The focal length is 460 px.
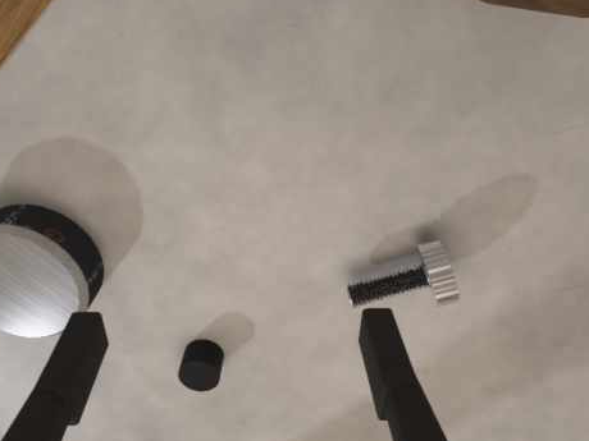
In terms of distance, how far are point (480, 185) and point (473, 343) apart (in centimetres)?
12.3

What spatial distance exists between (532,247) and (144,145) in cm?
24.5

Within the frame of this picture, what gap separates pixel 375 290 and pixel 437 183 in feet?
0.240

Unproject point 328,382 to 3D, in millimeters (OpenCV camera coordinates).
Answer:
(25, 124, 352)

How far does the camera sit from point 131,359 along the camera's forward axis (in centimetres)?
34.3

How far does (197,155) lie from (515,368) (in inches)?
10.73

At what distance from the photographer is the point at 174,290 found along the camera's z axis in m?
0.312

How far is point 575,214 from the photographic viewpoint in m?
0.284

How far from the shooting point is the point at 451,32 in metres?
0.235

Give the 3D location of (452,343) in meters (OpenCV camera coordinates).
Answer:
(0.111, 0.087, 0.332)

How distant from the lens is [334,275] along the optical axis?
0.305 m

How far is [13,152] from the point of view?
0.866ft

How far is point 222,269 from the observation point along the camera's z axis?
30.3 cm

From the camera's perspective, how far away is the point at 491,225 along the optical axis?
28.7cm
